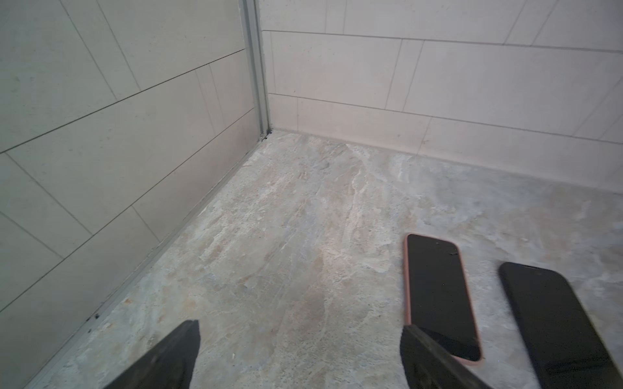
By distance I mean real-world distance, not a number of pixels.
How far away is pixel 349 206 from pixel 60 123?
391 millimetres

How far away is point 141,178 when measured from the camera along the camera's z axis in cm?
33.9

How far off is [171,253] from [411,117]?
52.4 centimetres

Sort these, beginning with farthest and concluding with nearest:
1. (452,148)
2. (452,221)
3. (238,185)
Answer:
(452,148) → (238,185) → (452,221)

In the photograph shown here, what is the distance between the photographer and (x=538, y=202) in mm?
386

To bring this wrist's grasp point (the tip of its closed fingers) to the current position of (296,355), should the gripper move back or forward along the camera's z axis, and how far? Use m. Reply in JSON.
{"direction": "forward", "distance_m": 0.141}

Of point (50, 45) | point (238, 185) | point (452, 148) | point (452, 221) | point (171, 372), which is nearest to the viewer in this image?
point (171, 372)

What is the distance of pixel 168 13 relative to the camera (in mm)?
322

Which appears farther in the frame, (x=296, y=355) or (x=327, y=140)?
(x=327, y=140)

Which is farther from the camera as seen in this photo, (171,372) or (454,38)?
(454,38)

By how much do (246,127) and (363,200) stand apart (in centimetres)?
35.3

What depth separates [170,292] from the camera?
28.4cm

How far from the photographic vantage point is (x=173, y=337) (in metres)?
0.078

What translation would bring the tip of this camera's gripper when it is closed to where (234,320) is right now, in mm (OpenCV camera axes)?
(-78, 75, 166)

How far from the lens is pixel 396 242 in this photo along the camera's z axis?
13.01 inches

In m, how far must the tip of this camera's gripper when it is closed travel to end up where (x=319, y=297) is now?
0.193

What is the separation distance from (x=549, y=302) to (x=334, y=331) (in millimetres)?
263

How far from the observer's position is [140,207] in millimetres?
347

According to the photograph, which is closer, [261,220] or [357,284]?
[357,284]

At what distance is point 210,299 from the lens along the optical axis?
277mm

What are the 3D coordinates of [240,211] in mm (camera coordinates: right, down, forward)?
(-105, 7, 378)

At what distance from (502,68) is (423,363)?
51.0 cm

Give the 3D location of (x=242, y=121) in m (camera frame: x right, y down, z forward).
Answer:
(-0.144, -0.200, 0.540)

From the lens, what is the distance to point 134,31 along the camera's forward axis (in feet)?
0.948

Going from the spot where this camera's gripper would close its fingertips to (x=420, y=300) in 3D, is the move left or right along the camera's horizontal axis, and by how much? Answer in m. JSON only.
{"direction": "right", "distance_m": 0.146}

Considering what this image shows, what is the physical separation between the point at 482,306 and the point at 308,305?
0.216m

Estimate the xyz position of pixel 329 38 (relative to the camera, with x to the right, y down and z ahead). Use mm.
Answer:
(58, -321, 442)
